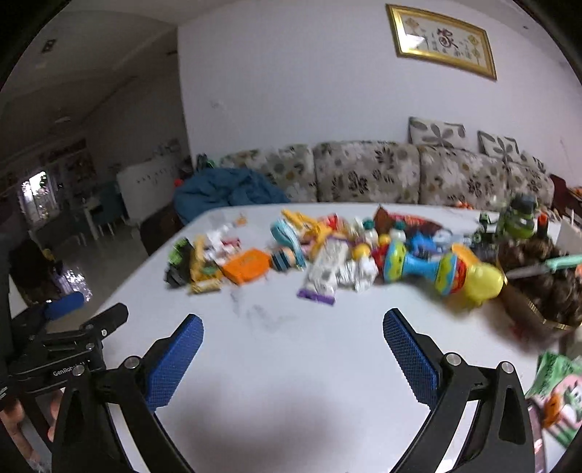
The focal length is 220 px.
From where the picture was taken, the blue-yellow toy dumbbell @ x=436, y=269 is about 27.7 cm away.
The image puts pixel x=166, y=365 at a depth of 7.0 cm.
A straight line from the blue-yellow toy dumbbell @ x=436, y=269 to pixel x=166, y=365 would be 33.2 cm long.
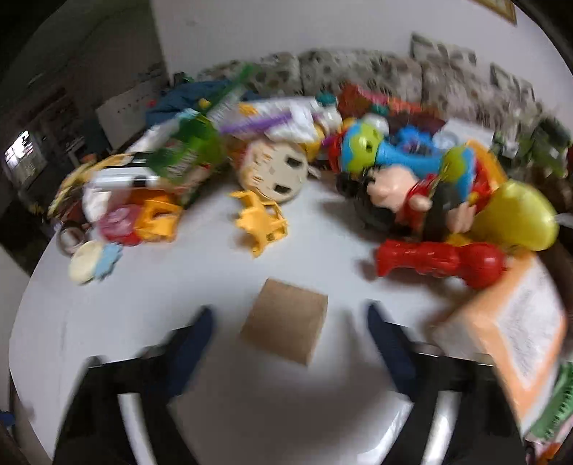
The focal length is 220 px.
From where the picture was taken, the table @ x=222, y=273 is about 17.0 cm away.
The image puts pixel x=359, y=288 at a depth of 14.6 cm.
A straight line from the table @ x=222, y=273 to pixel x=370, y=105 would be 23.8 cm long.
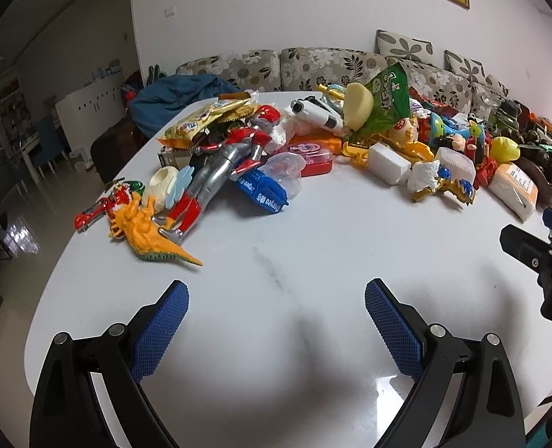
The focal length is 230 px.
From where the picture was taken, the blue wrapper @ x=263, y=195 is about 20.9 cm away.
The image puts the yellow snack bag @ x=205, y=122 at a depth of 23.1 cm.
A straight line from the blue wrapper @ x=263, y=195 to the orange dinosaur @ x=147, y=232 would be 11.1 cm long.
